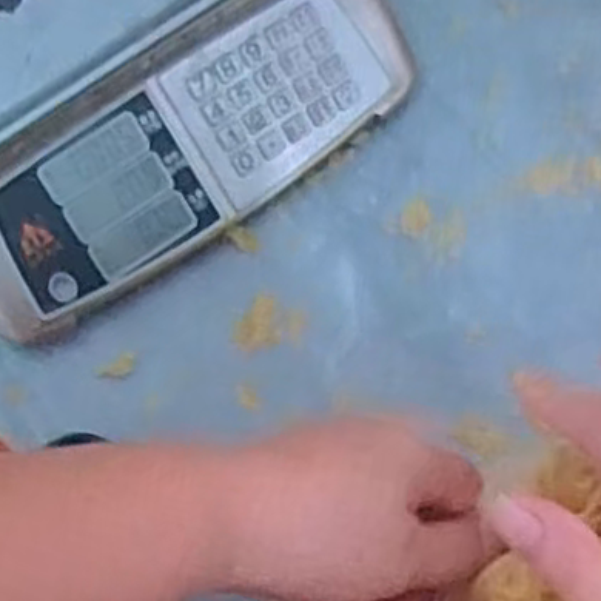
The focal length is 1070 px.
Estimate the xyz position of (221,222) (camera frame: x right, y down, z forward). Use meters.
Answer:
(-0.055, -0.052, 0.727)

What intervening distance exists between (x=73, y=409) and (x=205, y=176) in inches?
7.10

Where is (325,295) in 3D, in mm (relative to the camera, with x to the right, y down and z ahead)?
(16, -3, 734)

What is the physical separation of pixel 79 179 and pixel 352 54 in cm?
20.4

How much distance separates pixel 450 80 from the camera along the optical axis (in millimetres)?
790

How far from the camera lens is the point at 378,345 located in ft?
2.406

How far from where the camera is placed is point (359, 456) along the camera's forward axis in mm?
332

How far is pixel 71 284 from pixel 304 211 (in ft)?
0.555

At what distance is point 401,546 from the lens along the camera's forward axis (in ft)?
1.098

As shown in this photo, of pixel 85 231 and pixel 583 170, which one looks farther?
pixel 583 170

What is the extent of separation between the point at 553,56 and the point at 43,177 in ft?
1.248

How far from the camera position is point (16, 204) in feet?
2.215

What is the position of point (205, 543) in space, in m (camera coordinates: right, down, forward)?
(-0.027, 0.068, 0.293)

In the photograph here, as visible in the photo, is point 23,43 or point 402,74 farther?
point 402,74

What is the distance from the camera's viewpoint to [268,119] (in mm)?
723

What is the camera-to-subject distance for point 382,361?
28.82 inches

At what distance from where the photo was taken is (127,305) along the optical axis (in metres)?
0.724

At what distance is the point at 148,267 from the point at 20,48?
16.2 cm

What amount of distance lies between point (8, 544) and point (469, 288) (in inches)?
20.87

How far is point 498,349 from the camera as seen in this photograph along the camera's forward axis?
73.7 centimetres
